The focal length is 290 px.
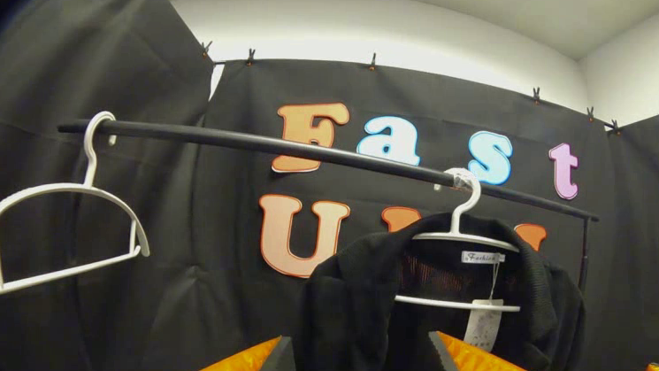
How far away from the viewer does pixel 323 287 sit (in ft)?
1.16

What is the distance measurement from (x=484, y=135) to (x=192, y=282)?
48.75 inches

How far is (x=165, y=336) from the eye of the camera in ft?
2.33

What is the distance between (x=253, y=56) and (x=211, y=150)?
2.067 feet

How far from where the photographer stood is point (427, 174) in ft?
1.03

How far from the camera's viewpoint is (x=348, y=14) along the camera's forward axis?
1647mm

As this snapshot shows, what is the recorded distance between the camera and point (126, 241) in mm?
678

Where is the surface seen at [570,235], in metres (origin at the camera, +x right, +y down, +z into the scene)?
(0.934, 0.200, 0.788)

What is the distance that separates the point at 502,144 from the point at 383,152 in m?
0.47

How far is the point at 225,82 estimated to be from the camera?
1181 mm

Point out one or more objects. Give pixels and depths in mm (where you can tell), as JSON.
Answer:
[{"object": "black jacket", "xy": [361, 366], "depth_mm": 288}, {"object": "paper tag", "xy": [483, 323], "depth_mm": 274}, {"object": "dark rail", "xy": [290, 146], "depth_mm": 286}, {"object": "white hanger", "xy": [460, 237]}]

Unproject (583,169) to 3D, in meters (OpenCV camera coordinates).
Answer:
(1.046, -0.111, 0.827)

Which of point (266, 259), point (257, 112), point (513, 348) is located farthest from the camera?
point (257, 112)

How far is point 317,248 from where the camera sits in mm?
943

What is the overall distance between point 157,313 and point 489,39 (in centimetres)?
259.5

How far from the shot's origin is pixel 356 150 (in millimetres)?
1019

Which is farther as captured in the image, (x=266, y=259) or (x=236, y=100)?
(x=236, y=100)
